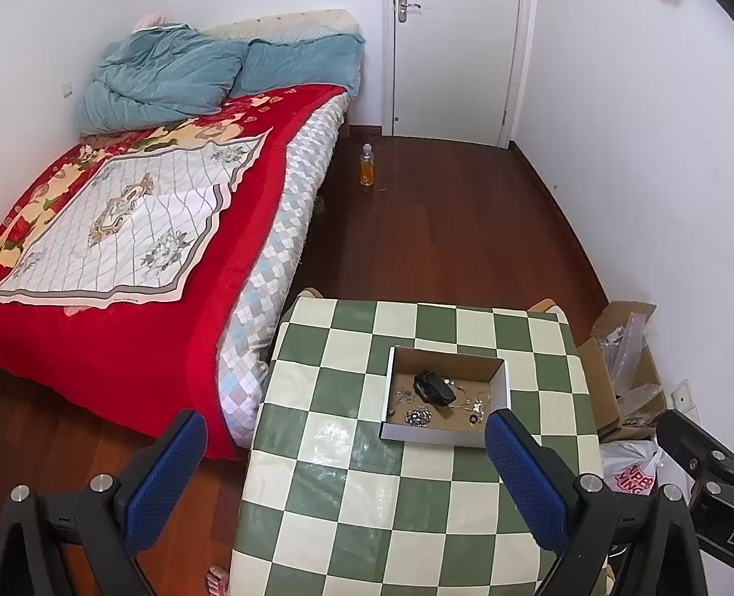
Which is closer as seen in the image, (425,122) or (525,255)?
(525,255)

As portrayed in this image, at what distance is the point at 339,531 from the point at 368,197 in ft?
4.98

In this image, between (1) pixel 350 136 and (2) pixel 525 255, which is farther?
(1) pixel 350 136

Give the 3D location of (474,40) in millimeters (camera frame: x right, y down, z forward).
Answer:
(708, -1624, 1596)

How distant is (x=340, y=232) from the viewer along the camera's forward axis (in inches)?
57.35

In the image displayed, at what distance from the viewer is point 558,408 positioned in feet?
1.60

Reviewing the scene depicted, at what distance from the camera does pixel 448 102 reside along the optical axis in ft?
6.46

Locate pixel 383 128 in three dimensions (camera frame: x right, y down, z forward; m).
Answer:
(0.132, -1.186, 2.159)

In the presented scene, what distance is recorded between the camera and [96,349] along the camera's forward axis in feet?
1.61

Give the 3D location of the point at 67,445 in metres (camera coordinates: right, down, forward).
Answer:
(-1.029, 0.501, 0.736)

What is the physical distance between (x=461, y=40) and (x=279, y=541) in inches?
95.32

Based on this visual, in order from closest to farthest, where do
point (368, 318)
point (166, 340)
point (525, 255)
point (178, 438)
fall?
1. point (178, 438)
2. point (166, 340)
3. point (368, 318)
4. point (525, 255)

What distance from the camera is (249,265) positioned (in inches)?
25.42

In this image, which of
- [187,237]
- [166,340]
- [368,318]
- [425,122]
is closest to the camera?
[166,340]

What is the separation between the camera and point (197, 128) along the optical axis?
4.120 feet

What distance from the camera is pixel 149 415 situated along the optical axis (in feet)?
1.84

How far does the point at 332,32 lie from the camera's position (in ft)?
5.04

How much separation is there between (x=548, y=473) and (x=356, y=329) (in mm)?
521

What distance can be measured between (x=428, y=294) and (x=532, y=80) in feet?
5.48

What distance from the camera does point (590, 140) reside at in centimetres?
118.0

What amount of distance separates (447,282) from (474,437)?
2.998 feet

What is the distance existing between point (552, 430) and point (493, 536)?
198 millimetres
